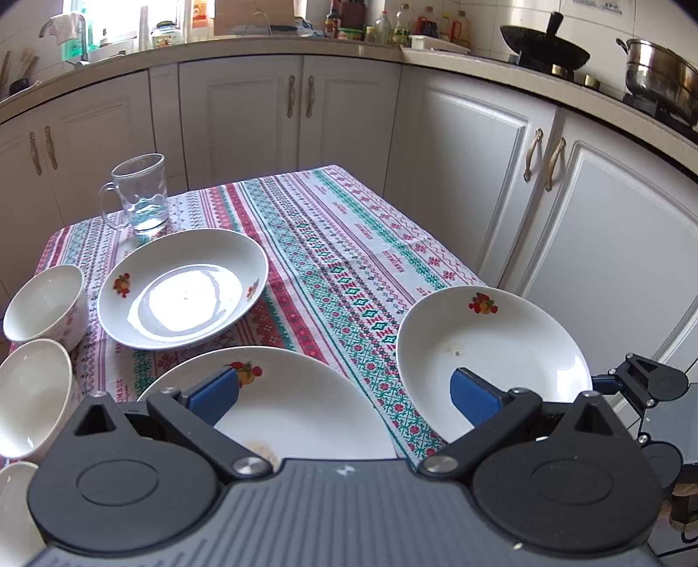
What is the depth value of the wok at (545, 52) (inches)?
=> Estimated at 24.2 inches.
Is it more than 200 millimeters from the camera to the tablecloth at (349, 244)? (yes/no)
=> Yes.
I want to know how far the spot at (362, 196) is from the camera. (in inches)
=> About 19.9 inches.
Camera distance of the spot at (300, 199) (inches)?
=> Roughly 19.3 inches from the viewpoint.
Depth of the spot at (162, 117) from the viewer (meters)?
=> Depth: 0.734 meters.
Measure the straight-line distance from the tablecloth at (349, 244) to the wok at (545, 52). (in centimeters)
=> 89.5 centimeters or so.
